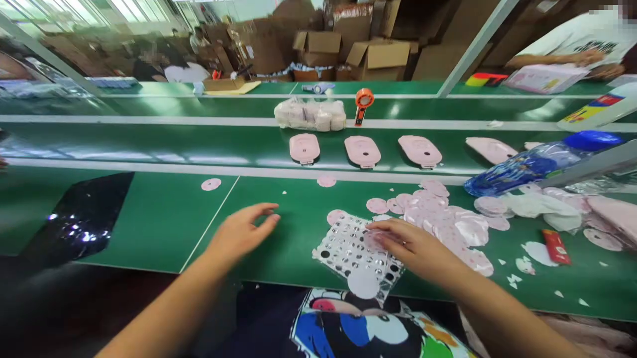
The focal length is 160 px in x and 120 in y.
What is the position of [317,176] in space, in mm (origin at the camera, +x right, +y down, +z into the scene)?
(-4, -11, 437)

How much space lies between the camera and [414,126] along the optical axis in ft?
2.053

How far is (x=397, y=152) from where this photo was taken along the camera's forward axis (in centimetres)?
51.3

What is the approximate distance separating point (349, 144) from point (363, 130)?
6.28 inches

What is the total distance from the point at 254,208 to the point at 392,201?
307mm

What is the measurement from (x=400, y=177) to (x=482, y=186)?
0.559 ft

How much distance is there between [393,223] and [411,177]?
268mm

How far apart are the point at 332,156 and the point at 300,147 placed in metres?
0.111

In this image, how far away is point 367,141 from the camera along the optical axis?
0.515 meters

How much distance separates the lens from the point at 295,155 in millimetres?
489

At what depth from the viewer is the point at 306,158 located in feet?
1.567

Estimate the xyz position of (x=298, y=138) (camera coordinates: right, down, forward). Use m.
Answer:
(-0.067, -0.186, 0.538)

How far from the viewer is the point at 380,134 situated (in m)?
0.590

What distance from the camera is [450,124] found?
635 mm

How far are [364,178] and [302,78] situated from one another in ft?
6.903

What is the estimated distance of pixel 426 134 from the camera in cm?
60.1

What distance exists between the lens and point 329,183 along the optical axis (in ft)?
1.381

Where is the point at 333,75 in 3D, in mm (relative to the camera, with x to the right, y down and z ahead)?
(177, -1627, 1838)
